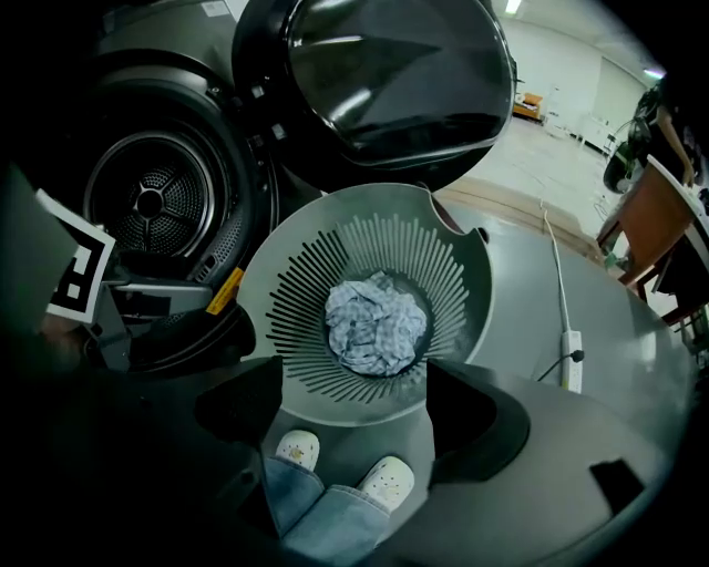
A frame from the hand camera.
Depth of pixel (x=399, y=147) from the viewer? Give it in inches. 7.7
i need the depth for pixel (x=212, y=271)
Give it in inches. 9.7
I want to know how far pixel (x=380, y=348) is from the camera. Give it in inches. 14.5
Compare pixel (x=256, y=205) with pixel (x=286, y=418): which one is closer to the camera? pixel (x=256, y=205)
